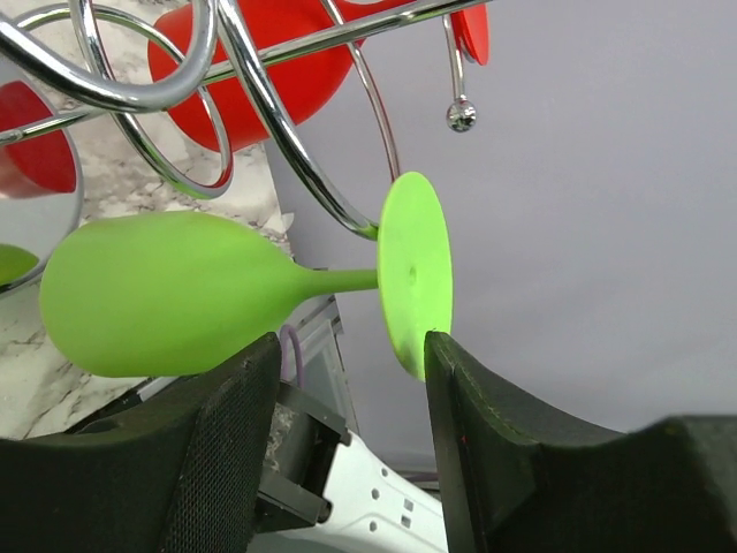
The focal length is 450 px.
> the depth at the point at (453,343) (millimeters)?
Approx. 125mm
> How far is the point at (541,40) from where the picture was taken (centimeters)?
Approx. 41.8cm
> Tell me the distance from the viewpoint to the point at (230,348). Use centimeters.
Approx. 18.7cm
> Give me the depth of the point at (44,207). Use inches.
Approx. 10.0in
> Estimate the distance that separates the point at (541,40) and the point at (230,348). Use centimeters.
Approx. 40.6cm
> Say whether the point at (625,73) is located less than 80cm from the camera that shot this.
Yes
